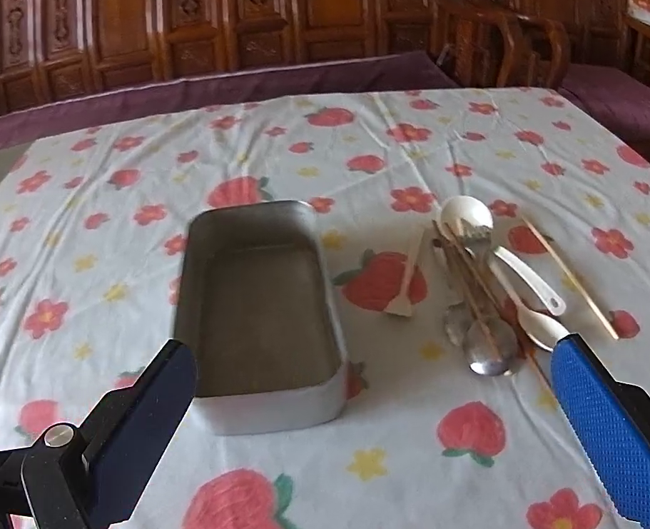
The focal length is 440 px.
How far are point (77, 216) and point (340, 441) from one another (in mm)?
447

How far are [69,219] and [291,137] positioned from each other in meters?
0.347

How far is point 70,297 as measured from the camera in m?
0.409

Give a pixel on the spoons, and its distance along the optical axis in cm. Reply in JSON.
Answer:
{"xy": [534, 281], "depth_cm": 36.3}

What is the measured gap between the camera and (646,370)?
0.298 metres

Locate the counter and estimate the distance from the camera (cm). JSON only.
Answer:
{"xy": [410, 504], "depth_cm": 25.4}

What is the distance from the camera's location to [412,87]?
1077mm

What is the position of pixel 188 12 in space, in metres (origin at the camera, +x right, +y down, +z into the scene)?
(-0.460, -0.782, 1.185)

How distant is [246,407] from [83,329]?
21.1 cm

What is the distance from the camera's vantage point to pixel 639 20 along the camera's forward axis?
3.897ft

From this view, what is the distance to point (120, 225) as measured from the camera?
19.56 inches

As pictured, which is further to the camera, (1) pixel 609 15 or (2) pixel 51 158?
(1) pixel 609 15

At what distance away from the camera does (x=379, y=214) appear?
1.601 feet

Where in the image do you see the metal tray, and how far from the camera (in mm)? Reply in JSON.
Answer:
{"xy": [260, 304], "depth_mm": 395}

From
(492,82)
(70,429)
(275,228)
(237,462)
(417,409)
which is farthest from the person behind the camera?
(492,82)

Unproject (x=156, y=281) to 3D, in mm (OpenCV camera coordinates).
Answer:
(-171, 20, 423)

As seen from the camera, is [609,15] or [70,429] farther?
[609,15]

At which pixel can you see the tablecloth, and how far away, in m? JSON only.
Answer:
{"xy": [446, 504], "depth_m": 0.250}

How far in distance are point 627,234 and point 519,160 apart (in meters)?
0.196

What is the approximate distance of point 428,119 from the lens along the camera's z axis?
0.675m

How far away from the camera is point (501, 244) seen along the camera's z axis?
436 millimetres
